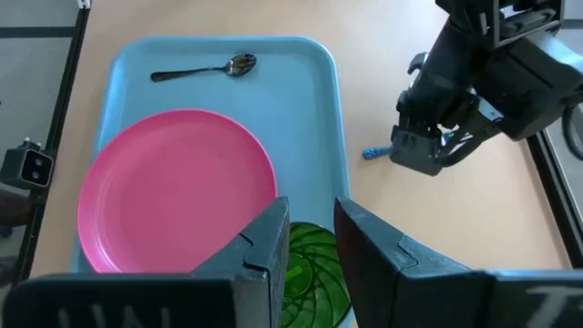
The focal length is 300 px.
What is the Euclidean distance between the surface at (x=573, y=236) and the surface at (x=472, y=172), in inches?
about 6.2 inches
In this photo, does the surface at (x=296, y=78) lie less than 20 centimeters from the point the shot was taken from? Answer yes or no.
no
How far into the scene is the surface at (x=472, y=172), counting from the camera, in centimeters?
about 44.8 centimeters
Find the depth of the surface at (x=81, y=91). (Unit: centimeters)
about 46.2 centimeters
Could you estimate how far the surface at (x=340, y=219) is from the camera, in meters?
about 0.097 meters
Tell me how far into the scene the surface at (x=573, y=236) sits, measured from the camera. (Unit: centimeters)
about 41.7 centimeters
